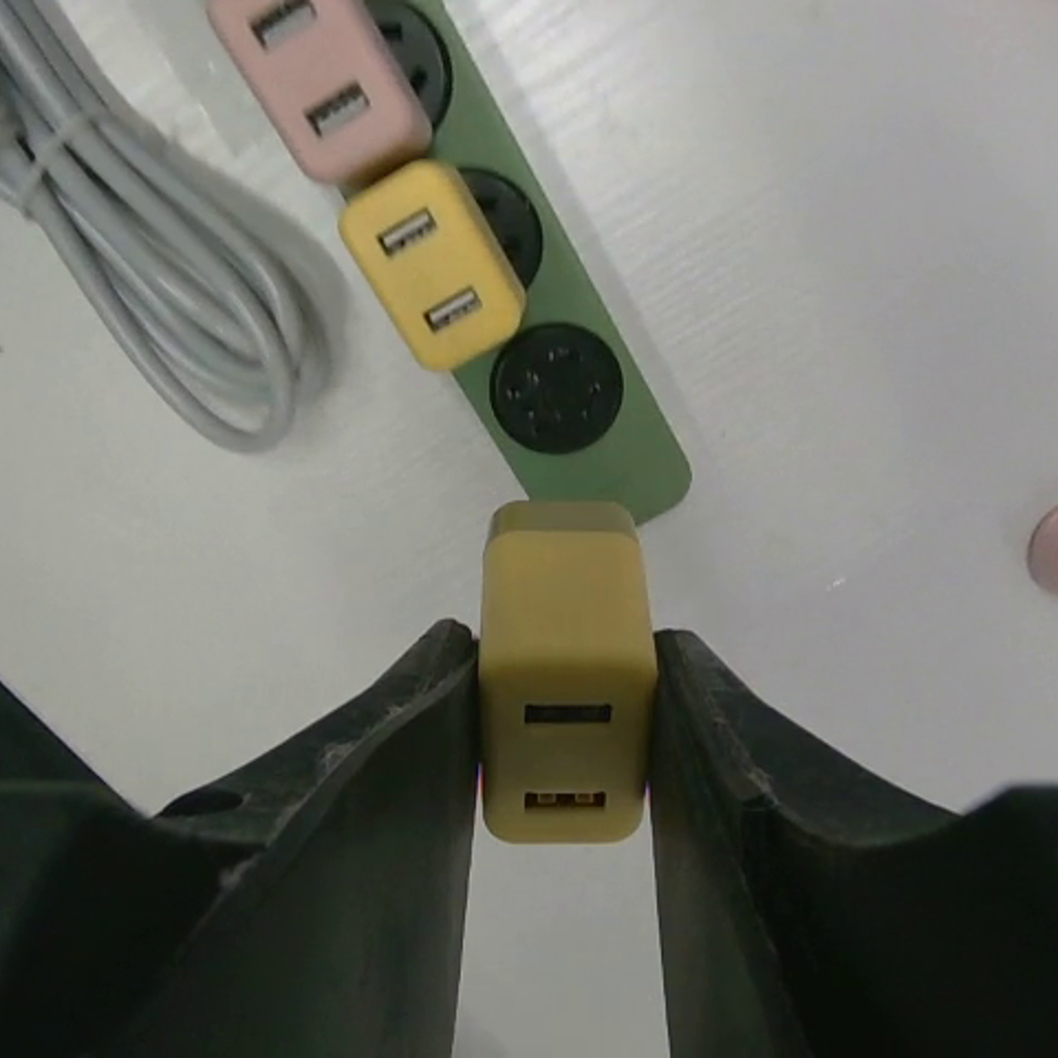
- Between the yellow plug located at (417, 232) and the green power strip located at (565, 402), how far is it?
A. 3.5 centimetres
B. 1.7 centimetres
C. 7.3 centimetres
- C.
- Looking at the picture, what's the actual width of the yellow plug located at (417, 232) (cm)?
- 2.7 centimetres.
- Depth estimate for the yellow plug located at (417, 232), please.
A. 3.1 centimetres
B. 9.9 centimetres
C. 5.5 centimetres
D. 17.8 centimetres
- D.
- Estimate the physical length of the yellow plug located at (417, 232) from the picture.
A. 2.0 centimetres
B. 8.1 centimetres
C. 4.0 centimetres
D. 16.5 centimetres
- C.
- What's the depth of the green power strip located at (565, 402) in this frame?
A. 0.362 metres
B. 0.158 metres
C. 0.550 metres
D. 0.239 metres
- D.
